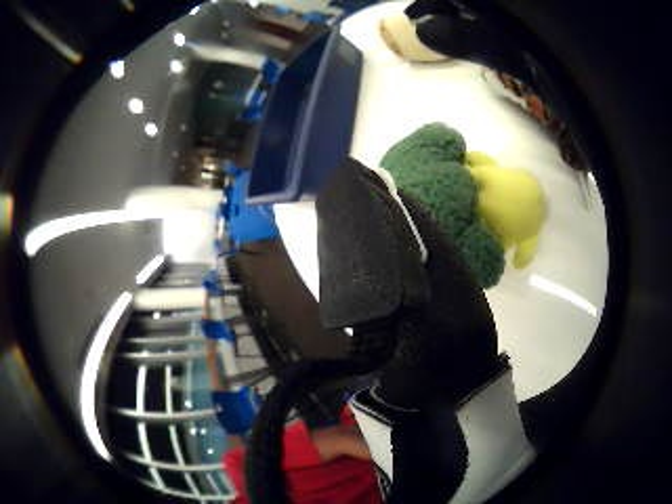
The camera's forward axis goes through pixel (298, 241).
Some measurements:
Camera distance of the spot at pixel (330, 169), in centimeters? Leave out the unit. 21
